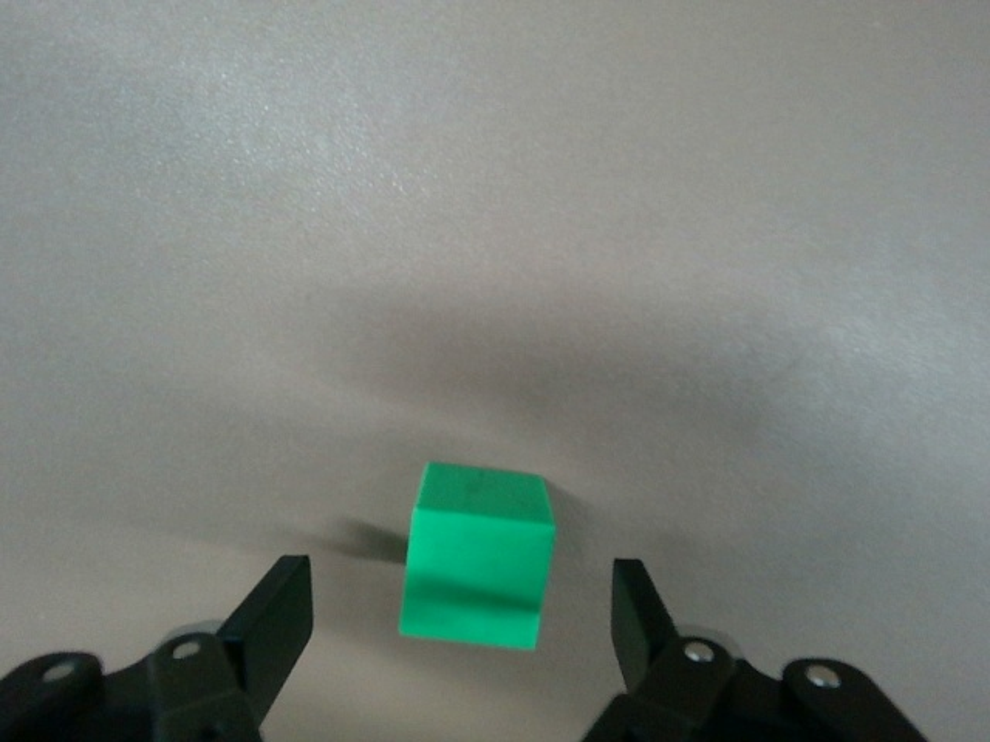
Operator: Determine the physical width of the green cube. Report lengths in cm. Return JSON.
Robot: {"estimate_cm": 3.3}
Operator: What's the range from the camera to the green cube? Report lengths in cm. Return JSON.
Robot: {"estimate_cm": 13.6}
